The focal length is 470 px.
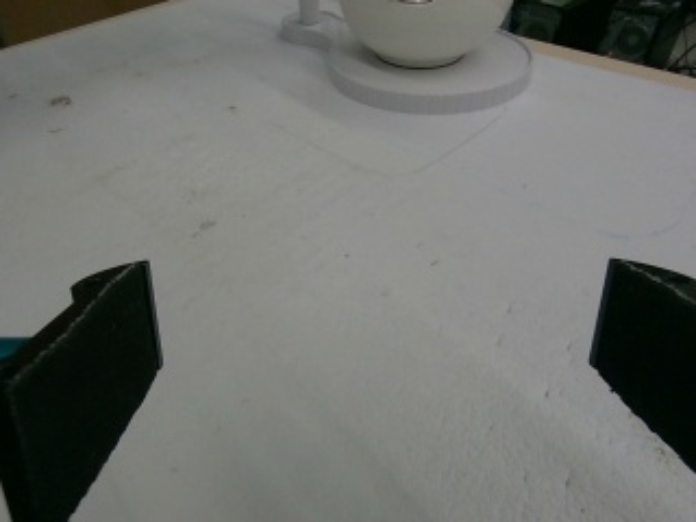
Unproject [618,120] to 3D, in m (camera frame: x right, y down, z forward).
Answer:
(0.185, -0.096, 0.333)

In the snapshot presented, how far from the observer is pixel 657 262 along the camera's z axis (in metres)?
0.233

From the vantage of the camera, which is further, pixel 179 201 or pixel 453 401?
pixel 179 201

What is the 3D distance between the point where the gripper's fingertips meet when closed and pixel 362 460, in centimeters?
8.3

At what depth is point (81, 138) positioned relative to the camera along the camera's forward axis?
1.108 ft

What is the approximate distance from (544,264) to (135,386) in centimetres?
20.3

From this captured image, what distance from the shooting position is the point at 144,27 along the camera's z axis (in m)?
0.513

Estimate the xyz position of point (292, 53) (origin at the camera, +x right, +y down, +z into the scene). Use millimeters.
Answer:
(-53, -196, 442)

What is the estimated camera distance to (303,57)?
43.2 cm

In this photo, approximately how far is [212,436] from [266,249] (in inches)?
4.03

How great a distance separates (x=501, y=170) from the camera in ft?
0.959

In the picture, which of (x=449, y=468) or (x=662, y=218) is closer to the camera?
(x=449, y=468)

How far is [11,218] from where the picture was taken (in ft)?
0.885

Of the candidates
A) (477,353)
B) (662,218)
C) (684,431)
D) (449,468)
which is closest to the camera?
(684,431)

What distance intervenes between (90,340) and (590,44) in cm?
183.5

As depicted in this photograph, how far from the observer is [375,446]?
0.556 feet

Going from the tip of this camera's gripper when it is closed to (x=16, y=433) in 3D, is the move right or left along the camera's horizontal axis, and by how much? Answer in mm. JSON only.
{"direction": "left", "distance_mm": 42}

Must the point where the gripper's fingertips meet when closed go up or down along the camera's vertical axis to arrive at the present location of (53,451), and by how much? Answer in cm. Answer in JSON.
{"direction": "down", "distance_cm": 1.8}

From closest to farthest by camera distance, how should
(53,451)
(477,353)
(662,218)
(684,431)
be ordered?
(53,451)
(684,431)
(477,353)
(662,218)

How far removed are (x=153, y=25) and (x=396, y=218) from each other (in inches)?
17.04

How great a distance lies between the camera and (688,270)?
0.751 ft

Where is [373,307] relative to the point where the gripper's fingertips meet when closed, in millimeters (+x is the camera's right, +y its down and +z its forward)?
(8, 15, 103)

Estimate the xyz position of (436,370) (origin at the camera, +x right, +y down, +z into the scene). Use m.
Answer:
(0.035, 0.044, 0.192)

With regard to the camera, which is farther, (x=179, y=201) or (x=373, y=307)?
(x=179, y=201)

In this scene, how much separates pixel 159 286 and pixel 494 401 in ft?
0.525

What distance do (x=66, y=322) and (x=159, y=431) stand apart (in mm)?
126

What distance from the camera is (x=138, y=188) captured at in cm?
28.9
